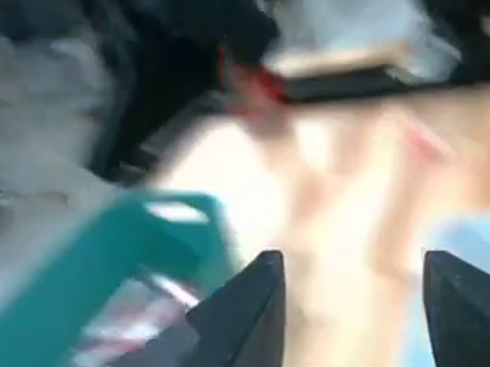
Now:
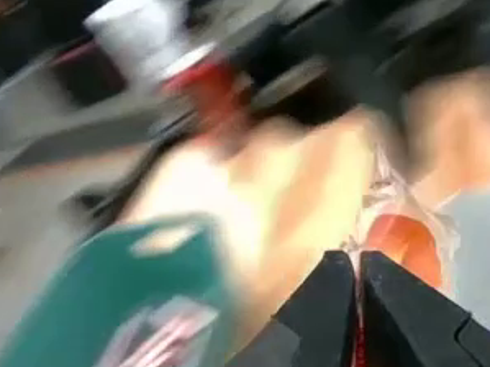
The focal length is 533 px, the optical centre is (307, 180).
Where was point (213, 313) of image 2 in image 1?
[204, 291]
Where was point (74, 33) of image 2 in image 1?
out of view
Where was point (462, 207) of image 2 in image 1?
[458, 226]
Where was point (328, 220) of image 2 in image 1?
[341, 214]
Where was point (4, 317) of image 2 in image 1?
hidden
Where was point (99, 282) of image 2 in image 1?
[111, 242]
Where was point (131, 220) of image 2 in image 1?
[160, 185]
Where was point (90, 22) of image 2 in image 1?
out of view
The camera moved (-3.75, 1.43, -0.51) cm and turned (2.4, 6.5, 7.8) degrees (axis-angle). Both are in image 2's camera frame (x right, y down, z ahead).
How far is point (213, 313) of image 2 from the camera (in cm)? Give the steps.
In image 1: (204, 291)
Lens distortion: small
Corrected for the turn = (204, 291) rotated by (-2.4, -6.5, -7.8) degrees = (157, 336)
Parallax in x = 157 - 213 = -56 px
Pixels from centre = 157 - 307 = -150 px
Depth = (focal length * move right - pixels from centre * move ahead) / parallax = (533 * (-3.75) - (-150) * (-0.51)) / (-56) = (-1998.75 - 76.5) / (-56) = -2075.25 / (-56) = 37.1 cm
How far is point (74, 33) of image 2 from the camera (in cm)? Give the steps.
In image 1: out of view, so can't triangulate
Depth by eye: about 413.5 cm
